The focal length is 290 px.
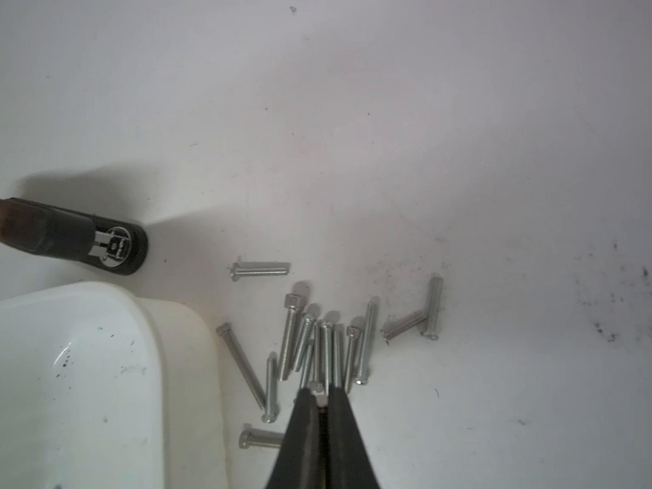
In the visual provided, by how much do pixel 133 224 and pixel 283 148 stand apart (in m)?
0.130

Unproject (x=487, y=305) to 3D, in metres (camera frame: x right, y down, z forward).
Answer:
(0.088, 0.031, 0.162)

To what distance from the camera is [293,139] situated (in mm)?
201

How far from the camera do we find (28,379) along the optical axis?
0.191m

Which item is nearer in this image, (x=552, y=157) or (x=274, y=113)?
(x=552, y=157)

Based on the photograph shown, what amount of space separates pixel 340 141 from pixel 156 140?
0.150 m

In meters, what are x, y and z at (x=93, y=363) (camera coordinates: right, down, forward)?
(-0.168, 0.080, 0.200)

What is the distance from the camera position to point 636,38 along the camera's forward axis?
171 mm

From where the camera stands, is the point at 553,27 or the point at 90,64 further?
the point at 90,64

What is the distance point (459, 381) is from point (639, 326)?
89mm

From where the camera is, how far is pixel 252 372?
179 mm

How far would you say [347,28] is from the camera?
0.208 m

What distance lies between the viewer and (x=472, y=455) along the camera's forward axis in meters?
0.153

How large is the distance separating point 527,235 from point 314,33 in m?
0.193

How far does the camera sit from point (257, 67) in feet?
0.714

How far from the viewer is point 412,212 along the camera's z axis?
0.177 metres

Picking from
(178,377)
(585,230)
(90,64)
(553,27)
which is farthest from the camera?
(90,64)

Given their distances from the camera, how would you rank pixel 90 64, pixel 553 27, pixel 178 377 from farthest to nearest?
pixel 90 64 > pixel 553 27 > pixel 178 377

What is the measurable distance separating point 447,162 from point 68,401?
0.301m

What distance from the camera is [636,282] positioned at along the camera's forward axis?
151 mm

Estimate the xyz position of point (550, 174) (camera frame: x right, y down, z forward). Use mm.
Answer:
(126, -37, 167)

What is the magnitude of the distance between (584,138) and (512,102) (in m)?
0.042

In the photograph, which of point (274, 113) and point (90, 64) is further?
point (90, 64)
